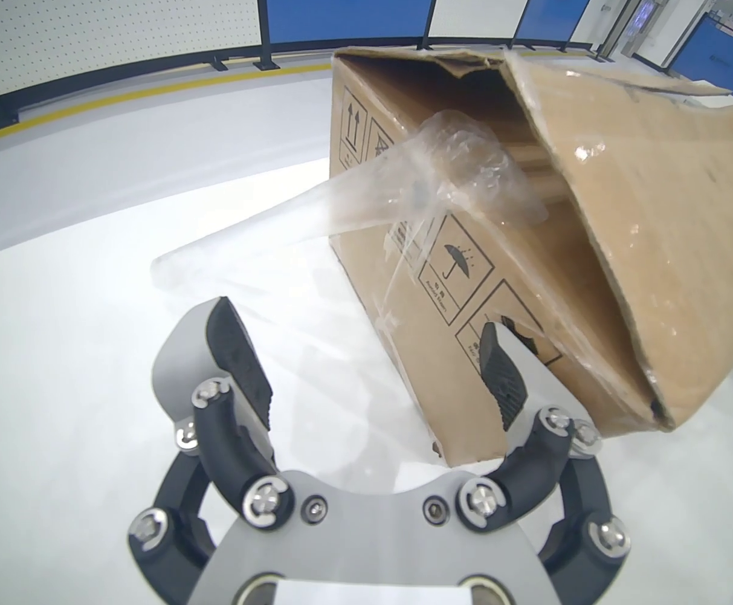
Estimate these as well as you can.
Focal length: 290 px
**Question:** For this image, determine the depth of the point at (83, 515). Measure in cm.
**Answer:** 16.6 cm.

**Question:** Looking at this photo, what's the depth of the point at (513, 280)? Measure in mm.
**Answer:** 108 mm.

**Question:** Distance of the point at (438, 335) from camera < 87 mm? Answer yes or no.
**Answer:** No.

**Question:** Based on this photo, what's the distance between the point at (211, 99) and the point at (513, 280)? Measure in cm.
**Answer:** 208.7 cm.

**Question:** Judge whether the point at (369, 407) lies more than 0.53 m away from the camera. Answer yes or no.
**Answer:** No.

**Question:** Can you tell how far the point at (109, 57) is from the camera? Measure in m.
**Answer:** 1.427 m.

